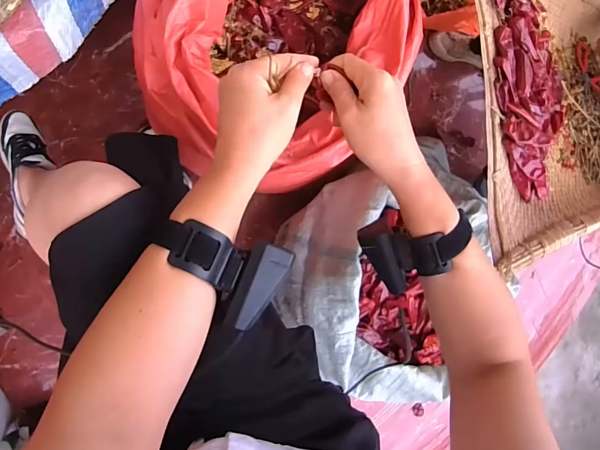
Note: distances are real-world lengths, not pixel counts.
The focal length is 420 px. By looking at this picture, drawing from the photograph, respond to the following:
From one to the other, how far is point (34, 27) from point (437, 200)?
0.524 metres

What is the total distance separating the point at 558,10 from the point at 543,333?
1.676 metres

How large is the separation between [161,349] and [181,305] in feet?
0.110

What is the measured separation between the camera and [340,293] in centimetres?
72.2

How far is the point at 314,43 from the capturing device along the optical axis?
0.597 metres

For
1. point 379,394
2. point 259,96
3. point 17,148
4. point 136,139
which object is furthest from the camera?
point 379,394

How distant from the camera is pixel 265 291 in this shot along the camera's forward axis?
0.992 ft

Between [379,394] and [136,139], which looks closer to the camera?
[136,139]

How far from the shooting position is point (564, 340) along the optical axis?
243.8 cm

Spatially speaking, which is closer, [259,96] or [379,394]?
[259,96]

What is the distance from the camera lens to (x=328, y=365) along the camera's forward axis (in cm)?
77.2

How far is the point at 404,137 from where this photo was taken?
13.03 inches

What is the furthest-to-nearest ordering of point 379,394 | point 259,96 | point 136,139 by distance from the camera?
point 379,394 > point 136,139 > point 259,96

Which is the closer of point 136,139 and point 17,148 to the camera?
point 136,139

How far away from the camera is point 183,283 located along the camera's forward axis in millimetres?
277

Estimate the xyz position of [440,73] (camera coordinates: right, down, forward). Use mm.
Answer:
(421, -425, 1130)

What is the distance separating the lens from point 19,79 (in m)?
0.483

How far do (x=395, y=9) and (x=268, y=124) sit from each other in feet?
1.088

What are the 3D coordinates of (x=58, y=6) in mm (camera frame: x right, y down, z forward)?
(-324, -281, 441)

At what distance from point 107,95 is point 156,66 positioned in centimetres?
48.1

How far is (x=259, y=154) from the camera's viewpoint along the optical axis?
310mm

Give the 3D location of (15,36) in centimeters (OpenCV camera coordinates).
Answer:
(-37.6, -23.2, 42.1)

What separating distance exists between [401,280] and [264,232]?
63.9 centimetres
